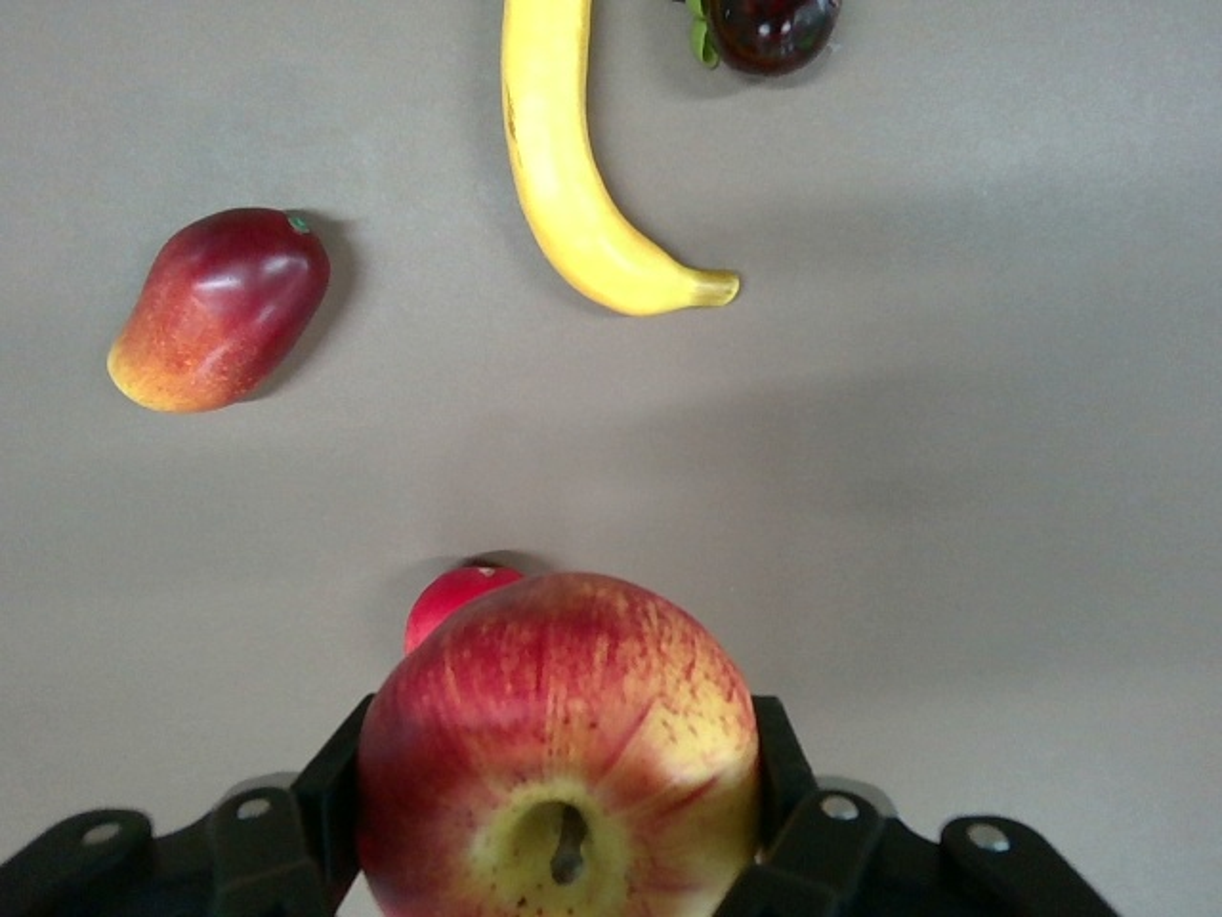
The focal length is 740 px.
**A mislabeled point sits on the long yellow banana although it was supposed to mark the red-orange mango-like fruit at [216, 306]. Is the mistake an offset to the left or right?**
right

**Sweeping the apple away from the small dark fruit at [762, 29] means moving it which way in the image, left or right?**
left

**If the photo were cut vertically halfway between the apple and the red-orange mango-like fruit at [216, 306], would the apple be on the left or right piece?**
right

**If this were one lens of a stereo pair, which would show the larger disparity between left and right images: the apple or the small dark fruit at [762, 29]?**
the apple

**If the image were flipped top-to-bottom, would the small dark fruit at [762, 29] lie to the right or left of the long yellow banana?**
right

